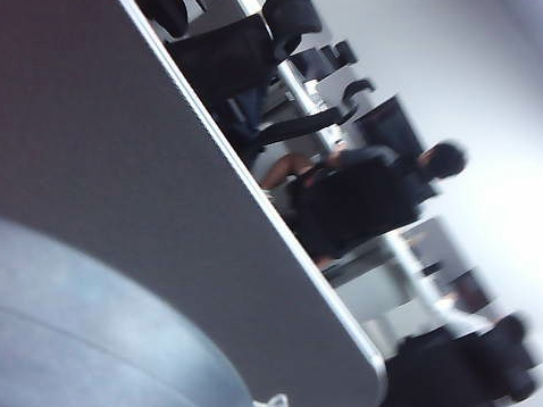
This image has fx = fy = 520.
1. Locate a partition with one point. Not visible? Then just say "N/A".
(x=93, y=121)
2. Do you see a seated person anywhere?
yes
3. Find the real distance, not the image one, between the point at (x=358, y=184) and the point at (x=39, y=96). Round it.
Around 2.7 meters.
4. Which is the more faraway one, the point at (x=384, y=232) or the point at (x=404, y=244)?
The point at (x=404, y=244) is deeper.
